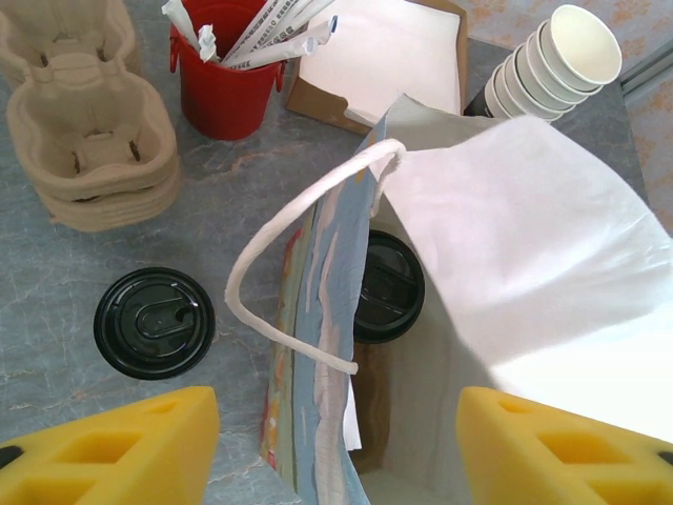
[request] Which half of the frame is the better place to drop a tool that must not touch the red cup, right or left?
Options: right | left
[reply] right
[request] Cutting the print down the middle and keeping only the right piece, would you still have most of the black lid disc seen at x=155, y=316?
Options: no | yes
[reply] no
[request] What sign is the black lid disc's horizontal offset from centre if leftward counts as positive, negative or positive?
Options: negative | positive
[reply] positive
